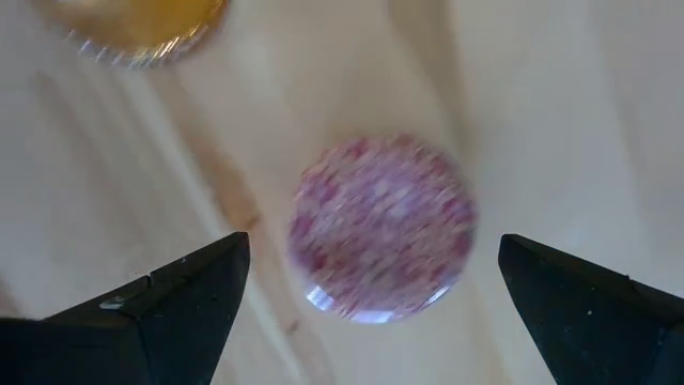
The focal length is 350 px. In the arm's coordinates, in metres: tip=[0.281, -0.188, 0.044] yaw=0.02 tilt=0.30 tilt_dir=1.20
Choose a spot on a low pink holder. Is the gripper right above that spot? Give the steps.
Low pink holder: pixel (383, 227)
Spot straight below the gripper: (376, 255)
Gap right in the picture: about 0.002 m
Gap up in the picture: about 0.010 m
Picture right, in the arm's axes = (cos(yaw), sin(yaw)) = (cos(0.02), sin(0.02)) = (1.000, 0.020)
Picture up, in the arm's axes = (-sin(yaw), cos(yaw)) = (-0.020, 1.000)
Move = gap right * picture right + gap up * picture up = 0.002 * (1.000, 0.020) + 0.010 * (-0.020, 1.000) = (0.002, 0.010) m
Goal = tip + move = (0.281, -0.188) + (0.002, 0.010) = (0.283, -0.178) m
Length of the move = sqrt(0.002^2 + 0.010^2) = 0.010 m
Lined up (within 0.02 m)? 0.010 < 0.02, so yes
